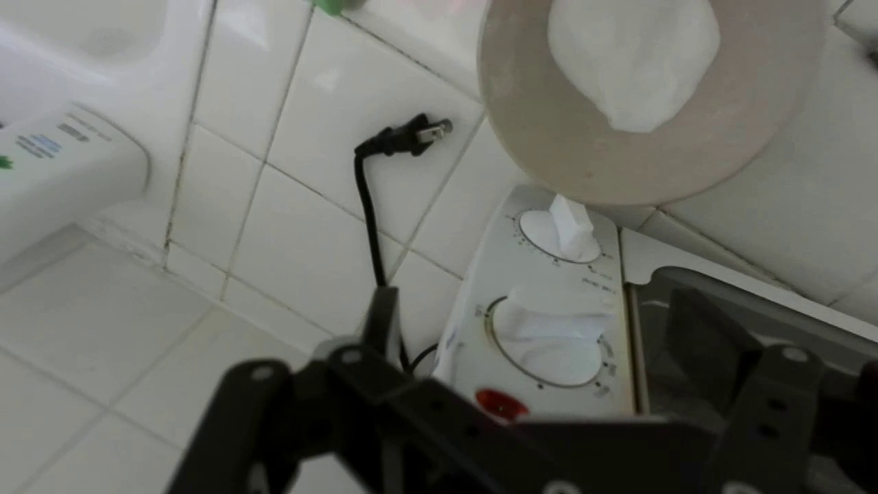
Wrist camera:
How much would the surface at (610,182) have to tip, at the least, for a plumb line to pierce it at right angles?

66°

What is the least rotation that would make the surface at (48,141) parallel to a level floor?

87°

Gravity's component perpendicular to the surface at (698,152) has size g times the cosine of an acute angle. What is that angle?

63°

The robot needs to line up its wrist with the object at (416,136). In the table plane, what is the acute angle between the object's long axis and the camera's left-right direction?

24°

